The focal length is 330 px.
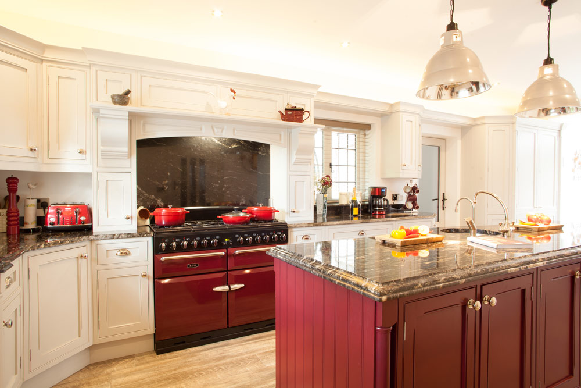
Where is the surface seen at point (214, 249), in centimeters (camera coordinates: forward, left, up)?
(287, 66, -48)

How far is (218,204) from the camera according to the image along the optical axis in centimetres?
351

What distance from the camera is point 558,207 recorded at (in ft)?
19.0

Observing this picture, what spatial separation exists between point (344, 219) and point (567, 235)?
198cm

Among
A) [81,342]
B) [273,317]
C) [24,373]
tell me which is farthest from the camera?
[273,317]

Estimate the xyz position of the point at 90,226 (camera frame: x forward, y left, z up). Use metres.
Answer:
(2.86, 1.73, -0.28)

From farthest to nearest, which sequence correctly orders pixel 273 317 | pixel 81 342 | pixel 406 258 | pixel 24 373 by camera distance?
pixel 273 317
pixel 81 342
pixel 24 373
pixel 406 258

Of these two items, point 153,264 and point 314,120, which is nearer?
point 153,264

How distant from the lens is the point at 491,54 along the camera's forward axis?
3684 mm

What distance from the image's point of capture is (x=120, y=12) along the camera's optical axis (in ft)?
9.14

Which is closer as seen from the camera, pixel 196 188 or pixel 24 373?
pixel 24 373

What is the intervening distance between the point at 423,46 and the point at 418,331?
3157 mm

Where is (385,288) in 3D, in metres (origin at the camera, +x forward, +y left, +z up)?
(1.18, -0.34, -0.34)

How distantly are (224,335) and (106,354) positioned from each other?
0.94 metres

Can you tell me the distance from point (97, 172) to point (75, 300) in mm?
1001

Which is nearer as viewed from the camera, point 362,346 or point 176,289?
point 362,346

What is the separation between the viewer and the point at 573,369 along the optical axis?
6.66 feet

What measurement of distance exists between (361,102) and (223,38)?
73.5 inches

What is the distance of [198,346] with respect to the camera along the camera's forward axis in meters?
2.82

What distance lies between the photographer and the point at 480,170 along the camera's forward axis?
17.5 ft

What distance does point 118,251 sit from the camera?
2605mm

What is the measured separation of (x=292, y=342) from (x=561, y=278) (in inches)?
63.3

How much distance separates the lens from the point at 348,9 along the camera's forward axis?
2.73 meters
